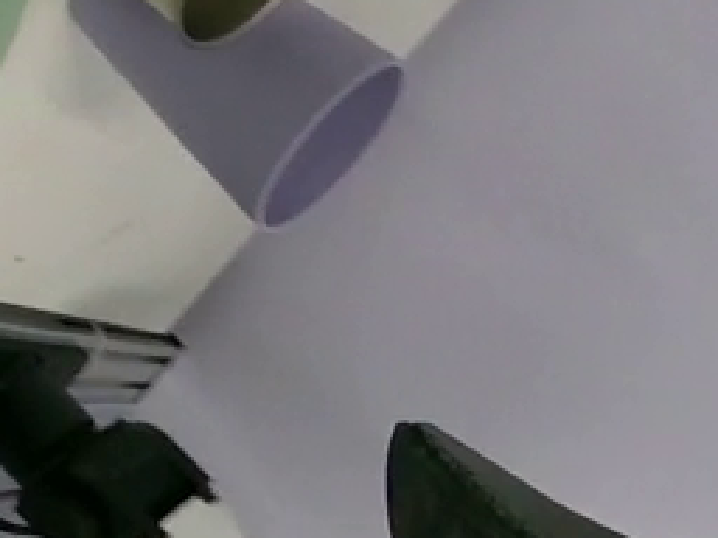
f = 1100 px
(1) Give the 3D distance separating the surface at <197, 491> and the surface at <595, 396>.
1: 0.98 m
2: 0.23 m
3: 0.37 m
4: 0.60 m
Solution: 3
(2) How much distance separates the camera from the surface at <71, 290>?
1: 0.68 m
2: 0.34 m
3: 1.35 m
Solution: 1
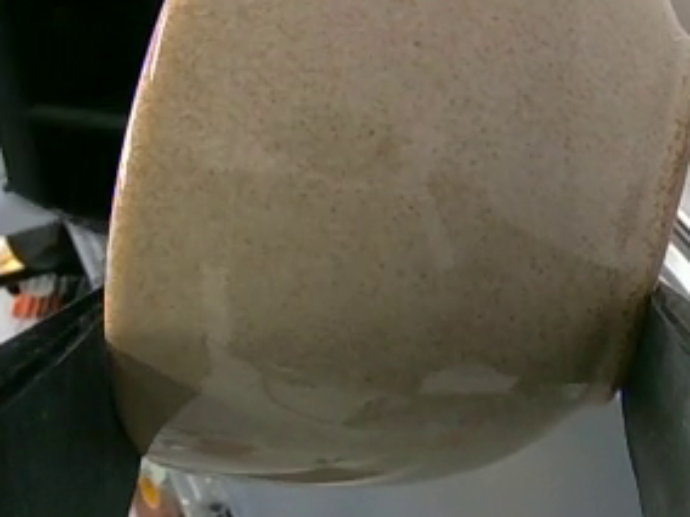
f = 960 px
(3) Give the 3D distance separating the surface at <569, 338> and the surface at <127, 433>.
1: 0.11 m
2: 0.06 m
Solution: 2
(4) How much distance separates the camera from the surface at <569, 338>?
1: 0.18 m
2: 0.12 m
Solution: 2
